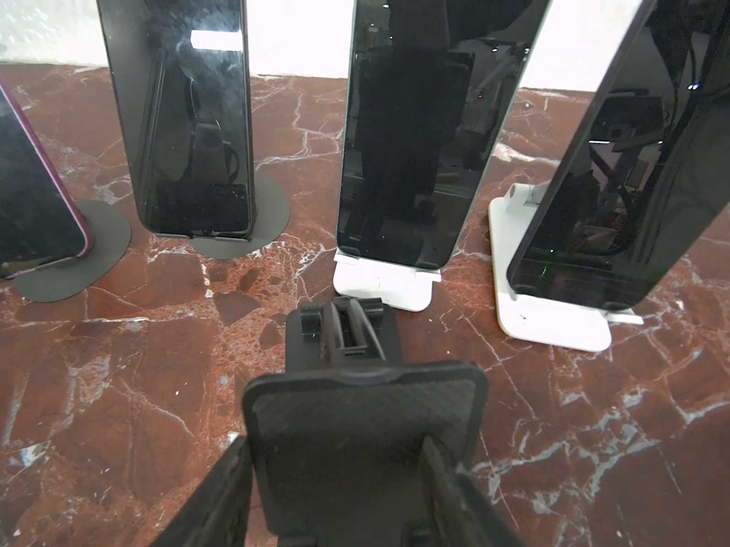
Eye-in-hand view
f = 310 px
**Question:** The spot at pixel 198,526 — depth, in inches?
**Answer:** About 2.3 in.

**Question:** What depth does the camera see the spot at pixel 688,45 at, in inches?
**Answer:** 5.0 in from the camera.

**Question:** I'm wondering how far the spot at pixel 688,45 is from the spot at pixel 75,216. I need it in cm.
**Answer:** Best guess: 29.0 cm.

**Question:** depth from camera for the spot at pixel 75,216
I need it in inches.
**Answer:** I'd say 6.4 in.

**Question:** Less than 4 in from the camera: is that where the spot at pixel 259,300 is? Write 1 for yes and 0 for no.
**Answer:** 0

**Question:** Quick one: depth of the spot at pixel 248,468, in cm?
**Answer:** Maybe 8.7 cm.

